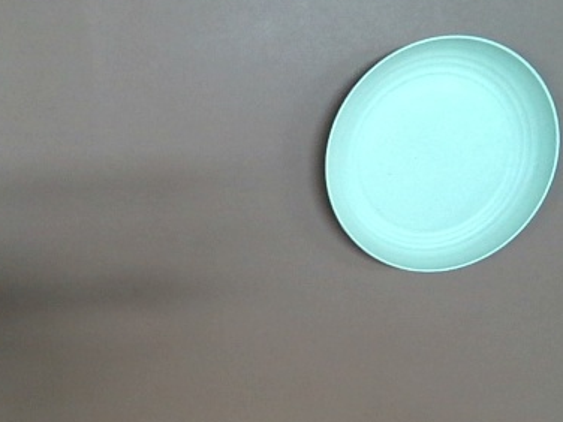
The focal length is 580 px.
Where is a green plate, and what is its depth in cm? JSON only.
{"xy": [443, 139], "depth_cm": 56.8}
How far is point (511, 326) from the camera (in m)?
0.64
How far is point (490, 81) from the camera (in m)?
0.55
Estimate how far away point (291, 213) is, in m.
0.60
